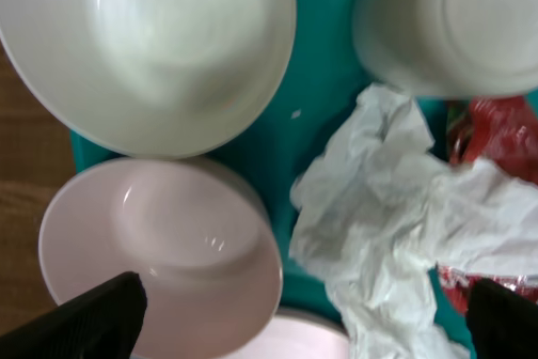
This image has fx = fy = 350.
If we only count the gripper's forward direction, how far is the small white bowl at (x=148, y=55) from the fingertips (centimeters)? About 11.8 centimeters.
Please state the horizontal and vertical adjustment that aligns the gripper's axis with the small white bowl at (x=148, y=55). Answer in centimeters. 8.3 centimeters left, then 4.6 centimeters up.
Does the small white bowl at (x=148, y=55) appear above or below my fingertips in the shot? Above.
